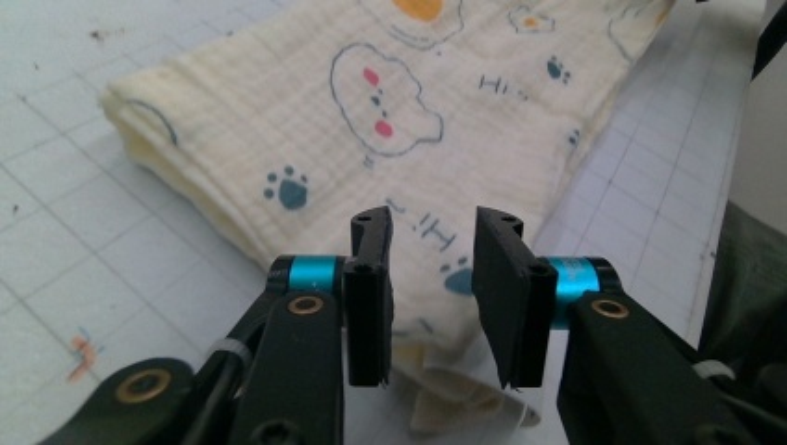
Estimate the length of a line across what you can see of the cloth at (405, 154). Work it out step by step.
True size: about 14.6 cm
Edge pixels: (177, 57), (546, 214)
Size in pixels = sqrt((546 - 177)^2 + (214 - 57)^2) = 401 px
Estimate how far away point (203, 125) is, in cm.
13.3
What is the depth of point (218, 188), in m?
0.127
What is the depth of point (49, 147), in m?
0.134
